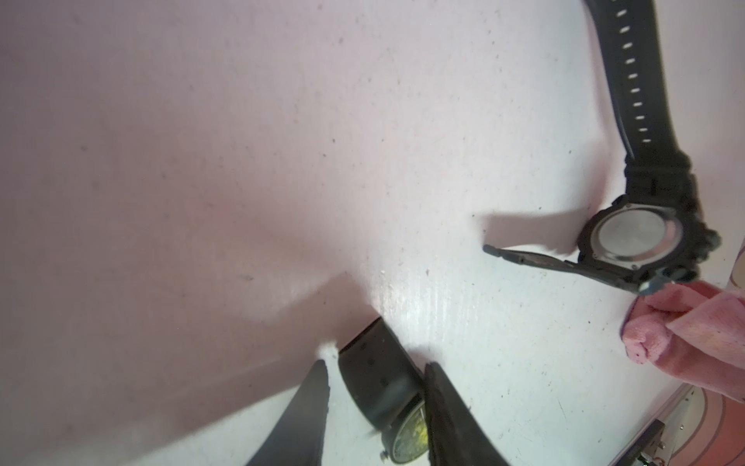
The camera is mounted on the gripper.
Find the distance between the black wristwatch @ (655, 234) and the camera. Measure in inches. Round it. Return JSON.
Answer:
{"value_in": 5}
